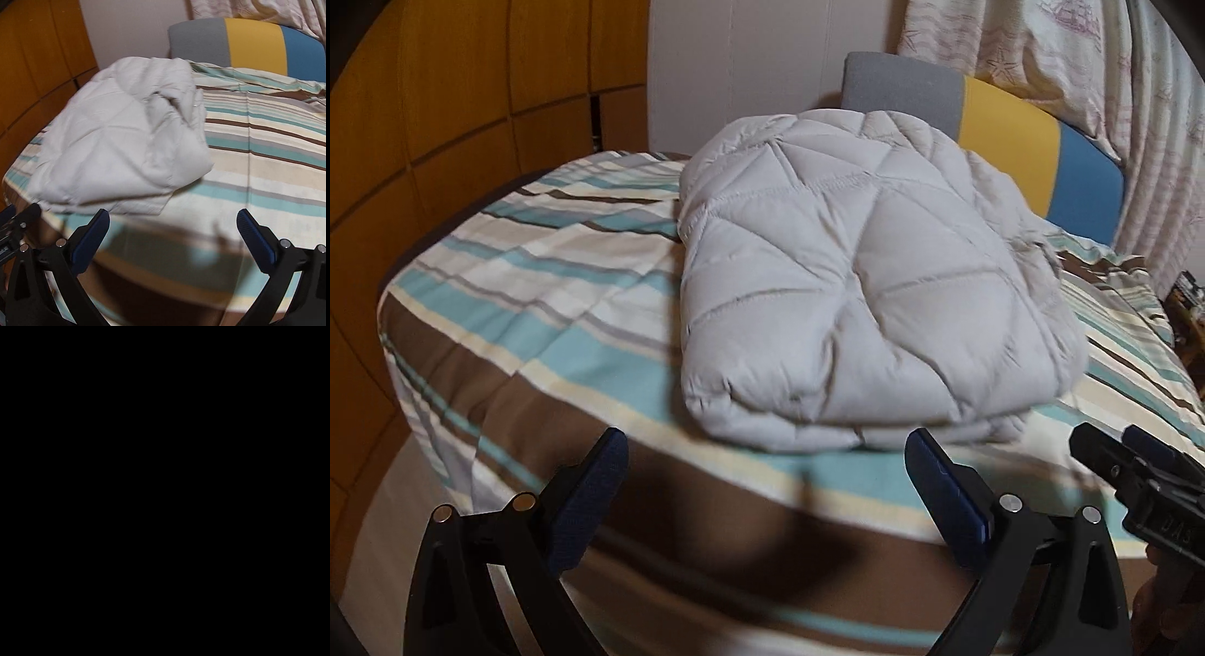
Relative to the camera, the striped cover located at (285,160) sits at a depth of 19.6cm.
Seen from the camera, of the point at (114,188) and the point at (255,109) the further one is the point at (255,109).
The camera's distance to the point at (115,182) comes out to 15.0cm.
